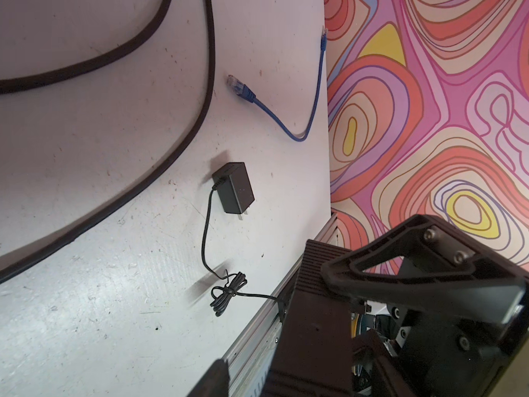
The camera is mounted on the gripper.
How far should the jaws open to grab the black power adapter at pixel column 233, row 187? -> roughly 1.6 inches
